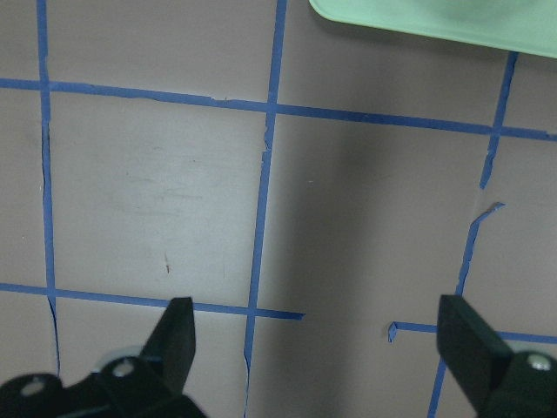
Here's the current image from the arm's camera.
Give me the depth of the surface at column 405, row 317. I need it in inches.
18.9 in
distance from camera to the surface at column 370, row 29 in inches?
15.8 in
What's the range from the camera to the surface at column 218, row 115 in inches?
16.7 in
the depth at the surface at column 235, row 397 in inches?
20.1 in
What is the distance between the camera and the surface at column 314, row 392 in inches?
20.0 in
